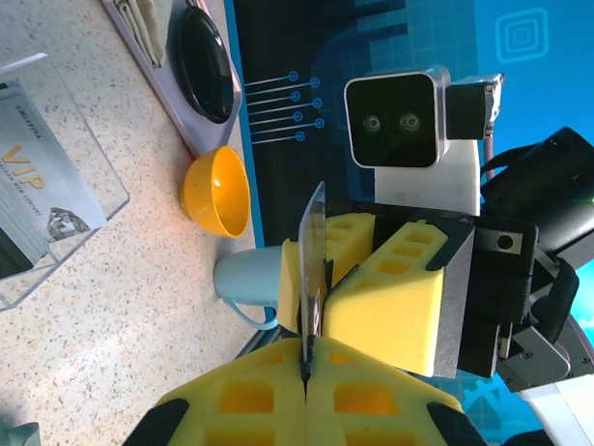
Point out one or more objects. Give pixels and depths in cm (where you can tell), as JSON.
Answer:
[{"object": "yellow bowl", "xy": [219, 193]}, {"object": "silver VIP card", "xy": [31, 197], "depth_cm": 22.1}, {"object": "black pan", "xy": [200, 62], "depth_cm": 50.0}, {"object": "pale blue mug", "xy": [245, 280], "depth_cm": 49.5}]

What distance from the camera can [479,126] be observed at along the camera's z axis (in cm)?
15.9

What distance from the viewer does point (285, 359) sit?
7.7 centimetres

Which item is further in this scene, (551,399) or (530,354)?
(551,399)

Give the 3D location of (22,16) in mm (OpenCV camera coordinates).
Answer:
(-198, -148, 271)

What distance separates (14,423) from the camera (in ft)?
0.792

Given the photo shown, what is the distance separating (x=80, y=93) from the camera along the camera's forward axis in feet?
1.039

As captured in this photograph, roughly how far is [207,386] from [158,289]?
356 mm

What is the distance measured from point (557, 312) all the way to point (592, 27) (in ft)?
1.901

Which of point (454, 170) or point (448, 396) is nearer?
point (448, 396)

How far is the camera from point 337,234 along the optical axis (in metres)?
0.151

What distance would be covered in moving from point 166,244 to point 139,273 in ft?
0.183

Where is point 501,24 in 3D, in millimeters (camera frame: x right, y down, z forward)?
(335, -324, 602)

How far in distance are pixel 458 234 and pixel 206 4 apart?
55.4 centimetres

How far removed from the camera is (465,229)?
141 mm

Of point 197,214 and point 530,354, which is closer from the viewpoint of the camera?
point 530,354

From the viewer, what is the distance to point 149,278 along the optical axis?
383 mm

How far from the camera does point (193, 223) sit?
47.7 centimetres
